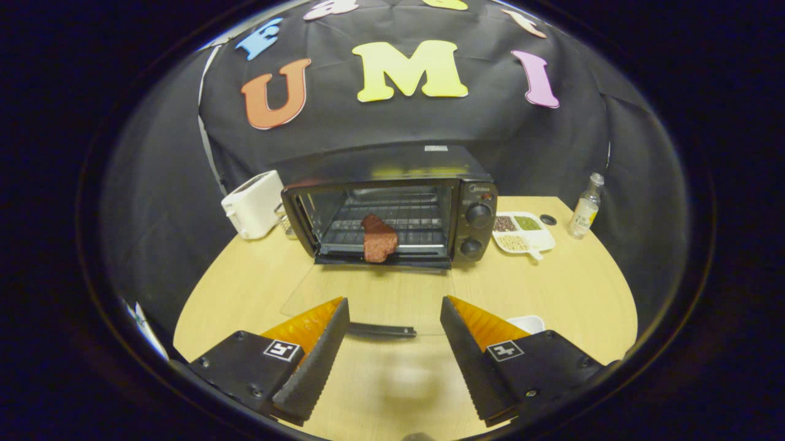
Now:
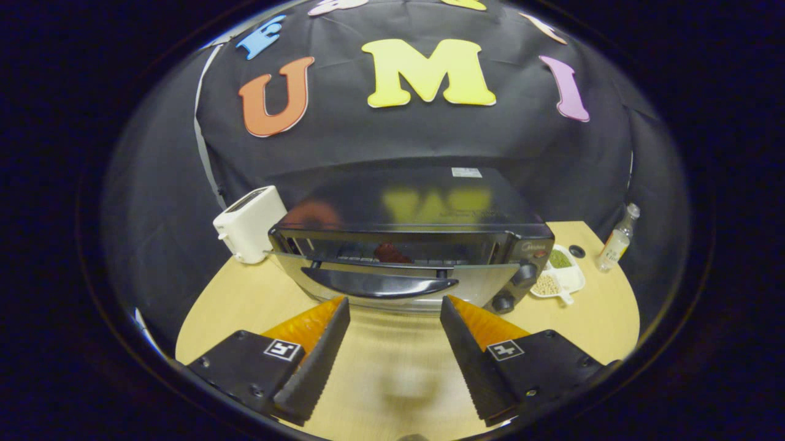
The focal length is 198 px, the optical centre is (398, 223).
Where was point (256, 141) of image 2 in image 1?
[257, 133]
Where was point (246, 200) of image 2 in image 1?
[251, 183]
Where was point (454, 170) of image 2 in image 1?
[426, 147]
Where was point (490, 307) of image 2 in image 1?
[459, 253]
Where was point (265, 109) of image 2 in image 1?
[267, 104]
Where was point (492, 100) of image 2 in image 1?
[464, 92]
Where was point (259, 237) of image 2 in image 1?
[263, 213]
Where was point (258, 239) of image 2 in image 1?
[263, 215]
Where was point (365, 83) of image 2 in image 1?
[355, 81]
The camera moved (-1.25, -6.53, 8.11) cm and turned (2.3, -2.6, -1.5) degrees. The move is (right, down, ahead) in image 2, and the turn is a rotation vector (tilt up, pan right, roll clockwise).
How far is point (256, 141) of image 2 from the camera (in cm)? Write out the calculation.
In image 1: (257, 133)
Lens distortion: too large to triangulate
Depth by eye ≈ 48.9 cm
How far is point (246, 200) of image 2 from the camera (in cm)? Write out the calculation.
In image 1: (251, 183)
Lens distortion: too large to triangulate
Depth by eye ≈ 43.5 cm
